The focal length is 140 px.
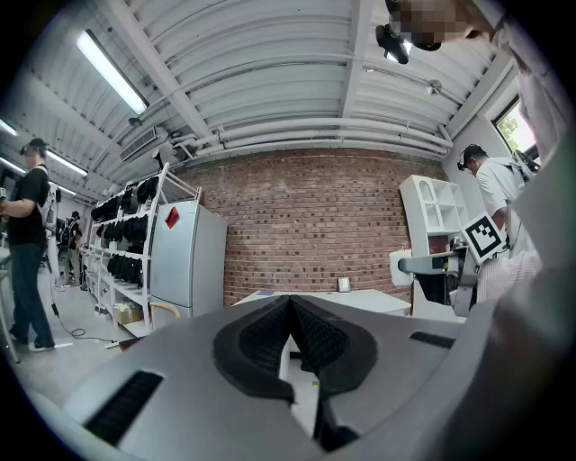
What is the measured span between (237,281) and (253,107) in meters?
2.150

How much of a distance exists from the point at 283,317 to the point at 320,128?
2.022 meters

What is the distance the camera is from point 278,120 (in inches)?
62.36

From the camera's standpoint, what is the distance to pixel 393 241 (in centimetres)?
130.2

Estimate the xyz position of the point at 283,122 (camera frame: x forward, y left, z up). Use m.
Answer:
(1.276, 0.046, 1.183)

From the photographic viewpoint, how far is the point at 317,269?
1.343 meters

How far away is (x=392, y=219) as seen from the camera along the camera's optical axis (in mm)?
1353

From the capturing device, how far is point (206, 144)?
1574 mm

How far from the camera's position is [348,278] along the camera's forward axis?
127.6cm

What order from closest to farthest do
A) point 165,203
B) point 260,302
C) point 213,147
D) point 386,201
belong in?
point 260,302, point 165,203, point 386,201, point 213,147

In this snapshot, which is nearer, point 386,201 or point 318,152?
point 386,201

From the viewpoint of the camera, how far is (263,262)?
141.8 centimetres

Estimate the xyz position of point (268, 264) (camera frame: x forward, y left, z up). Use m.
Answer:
(1.408, 0.207, -0.365)

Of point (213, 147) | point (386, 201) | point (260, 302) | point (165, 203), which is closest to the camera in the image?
point (260, 302)

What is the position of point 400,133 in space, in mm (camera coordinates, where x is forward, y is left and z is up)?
(1281, -1514, 1294)

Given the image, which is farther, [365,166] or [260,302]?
[365,166]

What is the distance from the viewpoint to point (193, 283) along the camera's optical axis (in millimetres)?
910

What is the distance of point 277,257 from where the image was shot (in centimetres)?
141.4

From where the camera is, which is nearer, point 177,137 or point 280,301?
point 280,301

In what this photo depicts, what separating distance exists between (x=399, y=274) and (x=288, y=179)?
1.559 m

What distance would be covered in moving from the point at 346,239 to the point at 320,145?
128.1 cm

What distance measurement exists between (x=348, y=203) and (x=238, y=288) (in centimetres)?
155.2

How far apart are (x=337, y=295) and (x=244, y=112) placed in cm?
240.4
